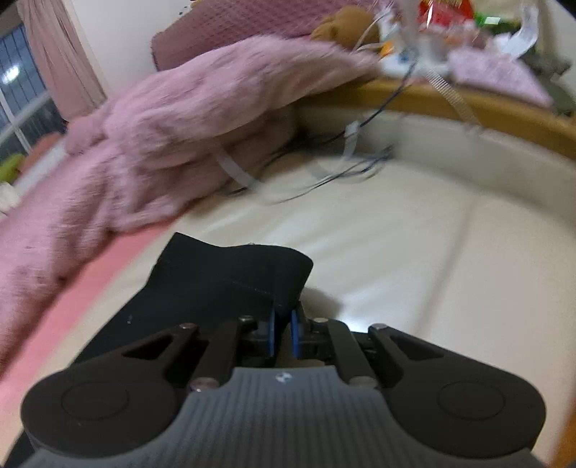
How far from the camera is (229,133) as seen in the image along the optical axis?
0.986 feet

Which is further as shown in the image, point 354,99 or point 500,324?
point 354,99

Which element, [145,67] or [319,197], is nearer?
[319,197]

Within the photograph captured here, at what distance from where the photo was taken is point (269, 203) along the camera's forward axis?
0.918ft

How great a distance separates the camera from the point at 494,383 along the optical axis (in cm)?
4.5

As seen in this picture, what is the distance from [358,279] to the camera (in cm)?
19.1

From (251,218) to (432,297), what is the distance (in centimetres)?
18.5

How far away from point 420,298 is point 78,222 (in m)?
0.411

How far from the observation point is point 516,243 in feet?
0.537

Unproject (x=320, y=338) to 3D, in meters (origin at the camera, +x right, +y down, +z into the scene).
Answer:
(0.013, 0.034, 0.091)

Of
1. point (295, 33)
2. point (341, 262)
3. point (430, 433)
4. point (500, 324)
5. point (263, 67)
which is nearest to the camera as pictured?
point (430, 433)

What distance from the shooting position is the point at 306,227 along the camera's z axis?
0.241m

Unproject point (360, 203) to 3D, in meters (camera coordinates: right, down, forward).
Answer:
(0.071, -0.036, 0.242)

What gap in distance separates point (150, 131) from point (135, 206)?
0.406 feet

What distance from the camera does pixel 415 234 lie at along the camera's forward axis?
202 mm

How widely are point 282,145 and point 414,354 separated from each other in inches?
13.25

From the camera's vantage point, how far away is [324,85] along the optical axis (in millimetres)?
281
